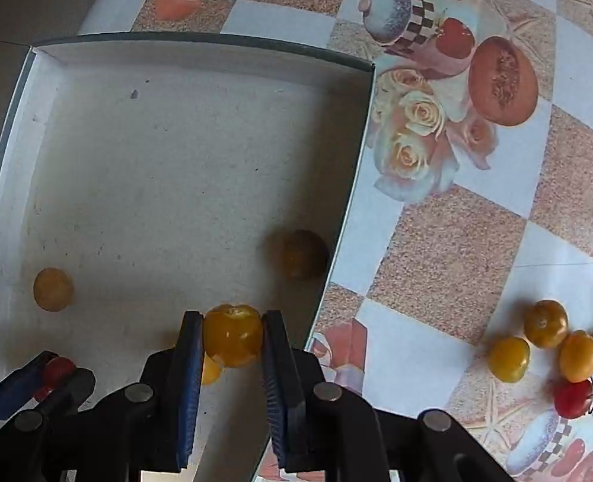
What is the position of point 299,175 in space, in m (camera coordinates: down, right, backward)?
(-0.031, 0.002, -0.172)

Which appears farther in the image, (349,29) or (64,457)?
(349,29)

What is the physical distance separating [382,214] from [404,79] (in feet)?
0.23

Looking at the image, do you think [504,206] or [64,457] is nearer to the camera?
[64,457]

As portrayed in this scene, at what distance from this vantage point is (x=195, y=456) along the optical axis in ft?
0.59

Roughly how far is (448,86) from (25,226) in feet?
0.90

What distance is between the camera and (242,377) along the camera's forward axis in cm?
17.5

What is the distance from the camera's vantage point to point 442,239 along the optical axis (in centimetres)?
16.3

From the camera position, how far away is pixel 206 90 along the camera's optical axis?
0.18 meters

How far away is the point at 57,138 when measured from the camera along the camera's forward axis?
196 millimetres

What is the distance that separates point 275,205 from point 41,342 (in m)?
0.18

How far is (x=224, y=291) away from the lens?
17.6 cm

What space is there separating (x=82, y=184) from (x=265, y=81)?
124 mm

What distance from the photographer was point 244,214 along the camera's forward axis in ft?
0.57

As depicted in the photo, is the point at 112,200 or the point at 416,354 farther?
the point at 112,200

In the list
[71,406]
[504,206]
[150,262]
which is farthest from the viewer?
[150,262]

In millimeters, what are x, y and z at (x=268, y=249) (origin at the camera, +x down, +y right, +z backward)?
(4, -13, -173)

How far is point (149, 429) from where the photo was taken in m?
0.07

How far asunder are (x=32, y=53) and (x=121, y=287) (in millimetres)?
163

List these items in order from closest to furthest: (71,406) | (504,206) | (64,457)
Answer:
(64,457), (71,406), (504,206)

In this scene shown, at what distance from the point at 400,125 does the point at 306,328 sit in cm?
10.7

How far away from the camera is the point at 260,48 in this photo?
5.79 inches

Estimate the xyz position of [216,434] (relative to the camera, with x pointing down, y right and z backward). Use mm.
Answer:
(107, -40, -177)
